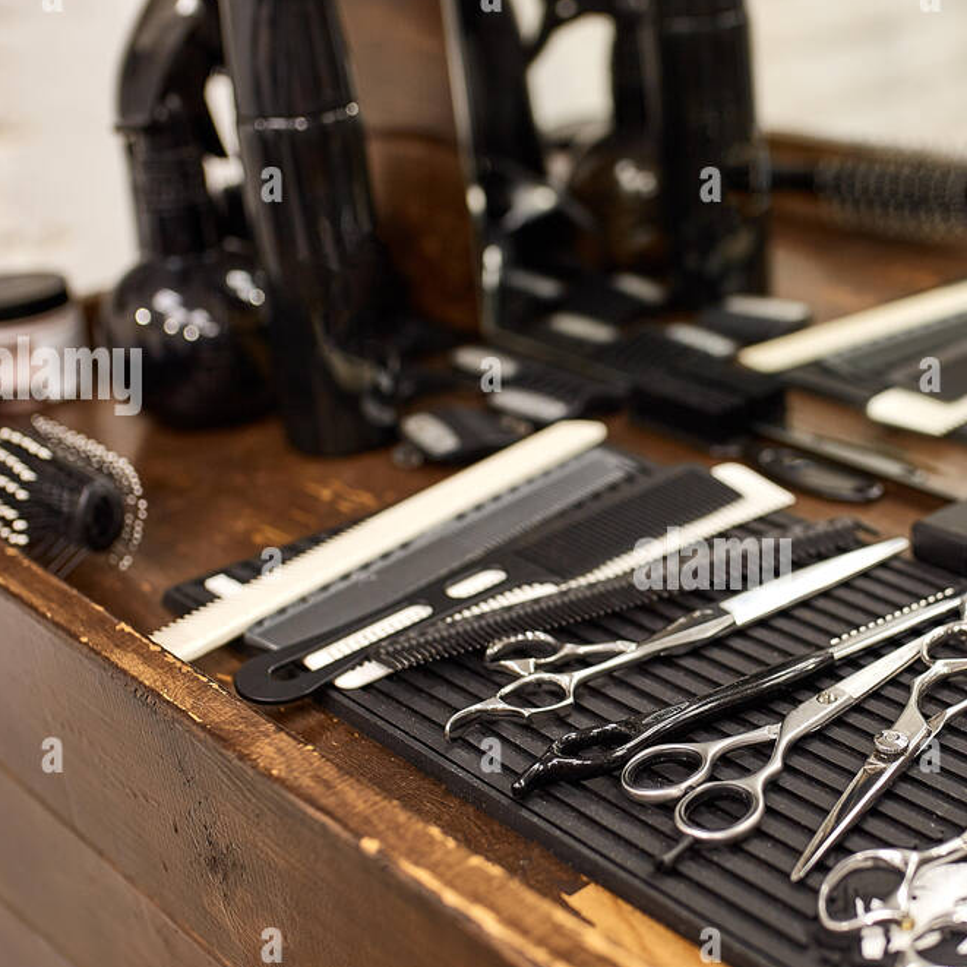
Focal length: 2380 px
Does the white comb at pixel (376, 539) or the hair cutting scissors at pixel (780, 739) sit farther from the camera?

the white comb

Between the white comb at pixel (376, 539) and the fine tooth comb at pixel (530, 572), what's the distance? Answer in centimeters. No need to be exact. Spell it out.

seven centimetres

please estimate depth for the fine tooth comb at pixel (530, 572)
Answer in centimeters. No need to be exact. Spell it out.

eighty-three centimetres

